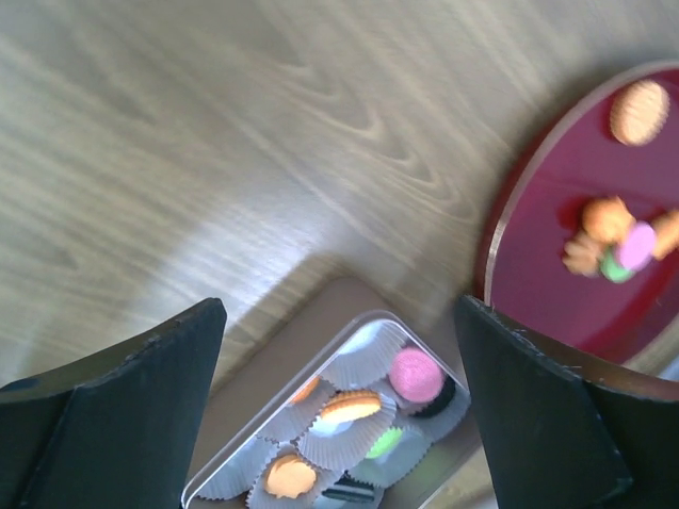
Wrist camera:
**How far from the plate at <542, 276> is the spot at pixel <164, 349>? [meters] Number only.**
0.351

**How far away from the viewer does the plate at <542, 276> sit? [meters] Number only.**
0.370

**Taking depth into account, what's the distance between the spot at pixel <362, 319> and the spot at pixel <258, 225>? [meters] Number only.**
0.088

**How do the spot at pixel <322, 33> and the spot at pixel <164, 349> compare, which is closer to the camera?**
spot at pixel <164, 349>

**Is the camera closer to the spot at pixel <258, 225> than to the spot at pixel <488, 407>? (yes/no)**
no

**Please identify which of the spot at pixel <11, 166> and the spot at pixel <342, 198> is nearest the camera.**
spot at pixel <11, 166>

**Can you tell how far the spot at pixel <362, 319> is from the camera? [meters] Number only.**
0.252

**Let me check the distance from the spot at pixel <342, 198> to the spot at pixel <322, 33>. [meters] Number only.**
0.098

